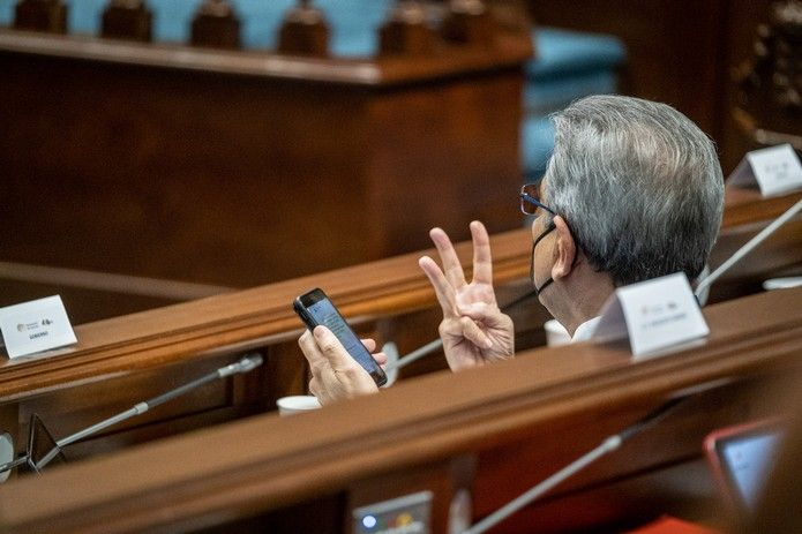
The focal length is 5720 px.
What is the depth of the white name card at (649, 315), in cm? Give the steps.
Edges: (589, 338), (699, 306)
True span across the view ~ 12.0 cm
Span in pixels = sqrt((699 - 589)**2 + (338 - 306)**2) = 115 px
Depth = focal length * true span / span in pixels = 5720 * 12.0 / 115 = 596.9 cm
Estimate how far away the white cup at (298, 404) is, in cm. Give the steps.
Edges: (276, 406), (318, 401)
True span across the view ~ 4.7 cm
Span in pixels = sqrt((318 - 276)**2 + (406 - 401)**2) = 42 px
Depth = focal length * true span / span in pixels = 5720 * 4.7 / 42 = 640.1 cm
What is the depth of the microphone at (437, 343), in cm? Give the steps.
Edges: (387, 369), (536, 292)
True span across the view ~ 19.1 cm
Span in pixels = sqrt((536 - 387)**2 + (369 - 292)**2) = 168 px
Depth = focal length * true span / span in pixels = 5720 * 19.1 / 168 = 650.3 cm
